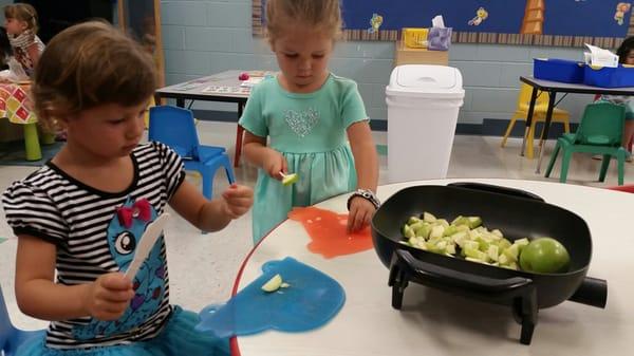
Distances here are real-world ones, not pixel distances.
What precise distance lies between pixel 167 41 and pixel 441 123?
3.00 metres

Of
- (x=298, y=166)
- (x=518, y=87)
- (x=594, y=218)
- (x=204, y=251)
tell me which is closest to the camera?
(x=594, y=218)

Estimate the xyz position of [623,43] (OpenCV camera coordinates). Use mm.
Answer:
(2182, -954, 3723)

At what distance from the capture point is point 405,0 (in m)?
4.25

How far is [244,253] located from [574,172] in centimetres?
244

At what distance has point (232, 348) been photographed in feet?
1.98

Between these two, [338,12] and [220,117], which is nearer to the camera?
[338,12]

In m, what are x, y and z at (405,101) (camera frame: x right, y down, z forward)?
(0.43, -0.37, 2.54)

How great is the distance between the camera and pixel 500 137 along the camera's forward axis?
177 inches

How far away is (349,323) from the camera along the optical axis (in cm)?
64

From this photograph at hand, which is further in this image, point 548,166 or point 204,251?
point 548,166

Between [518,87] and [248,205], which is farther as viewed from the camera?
[518,87]

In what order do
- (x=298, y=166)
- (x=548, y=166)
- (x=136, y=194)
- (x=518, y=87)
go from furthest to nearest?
(x=518, y=87), (x=548, y=166), (x=298, y=166), (x=136, y=194)

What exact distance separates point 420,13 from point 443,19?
0.64ft

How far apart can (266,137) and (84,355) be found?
674 millimetres

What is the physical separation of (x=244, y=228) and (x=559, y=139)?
6.83 ft

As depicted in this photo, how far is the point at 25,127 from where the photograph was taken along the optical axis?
341cm

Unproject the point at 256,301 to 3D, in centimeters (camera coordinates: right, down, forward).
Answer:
(-8, 16, 69)

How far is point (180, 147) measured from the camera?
2467mm

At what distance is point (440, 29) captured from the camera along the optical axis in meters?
3.72

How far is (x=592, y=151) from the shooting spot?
310cm

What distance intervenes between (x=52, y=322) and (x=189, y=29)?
13.7ft

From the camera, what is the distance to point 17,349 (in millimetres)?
883
